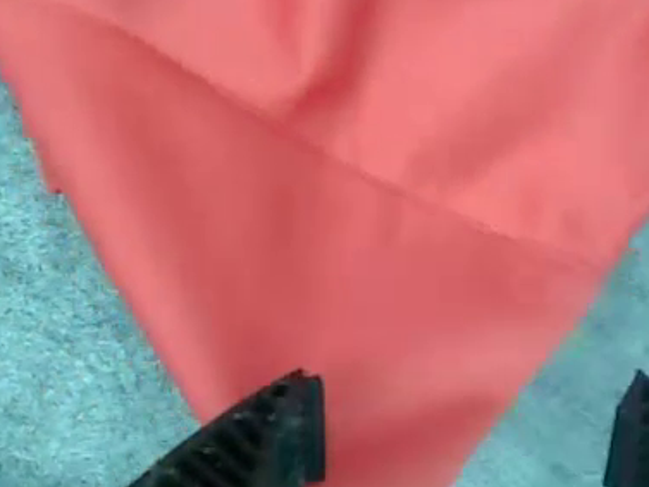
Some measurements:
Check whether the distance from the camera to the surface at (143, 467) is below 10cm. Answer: no
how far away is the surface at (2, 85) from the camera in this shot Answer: It's roughly 20.2cm from the lens.
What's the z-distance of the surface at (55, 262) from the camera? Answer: Close to 21.8cm.
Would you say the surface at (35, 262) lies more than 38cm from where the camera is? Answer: no
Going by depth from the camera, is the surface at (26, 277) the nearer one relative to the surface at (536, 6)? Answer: no
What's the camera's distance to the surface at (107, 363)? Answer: Around 22.8cm.
